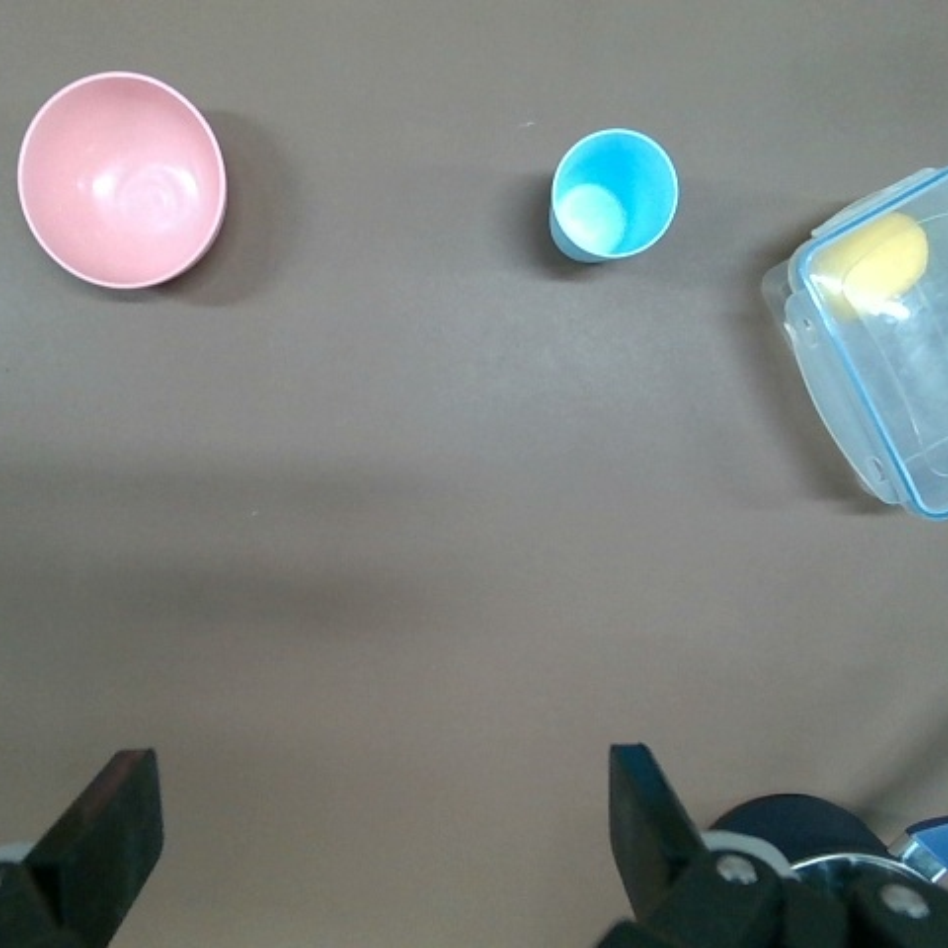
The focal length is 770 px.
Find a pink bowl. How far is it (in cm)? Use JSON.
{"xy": [123, 172], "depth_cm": 52.2}
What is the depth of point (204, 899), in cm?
59.8
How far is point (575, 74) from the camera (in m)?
0.527
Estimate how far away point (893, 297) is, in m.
0.483
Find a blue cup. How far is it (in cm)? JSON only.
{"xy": [615, 188], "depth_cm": 52.3}
